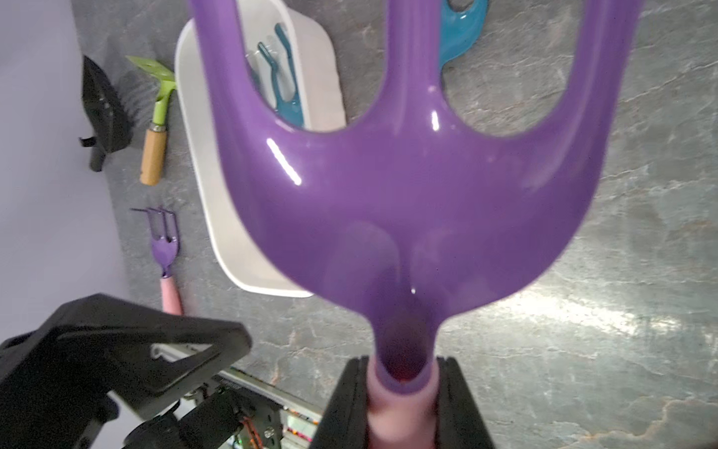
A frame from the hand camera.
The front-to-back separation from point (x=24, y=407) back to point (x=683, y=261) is 3.7 cm.
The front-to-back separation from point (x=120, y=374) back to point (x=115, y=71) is 35.0 cm.
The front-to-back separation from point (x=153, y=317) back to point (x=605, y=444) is 8.2 cm.
